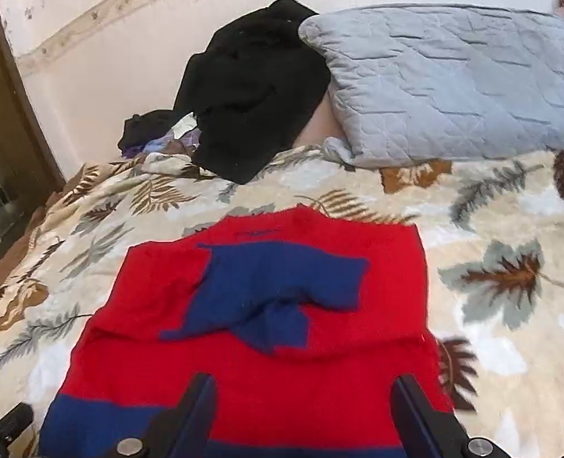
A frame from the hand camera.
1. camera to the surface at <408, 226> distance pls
Approximately 0.424 m.
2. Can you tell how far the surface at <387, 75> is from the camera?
Approximately 0.557 m.
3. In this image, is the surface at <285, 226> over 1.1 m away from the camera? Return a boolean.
False
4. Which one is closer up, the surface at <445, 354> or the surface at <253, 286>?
The surface at <445, 354>.
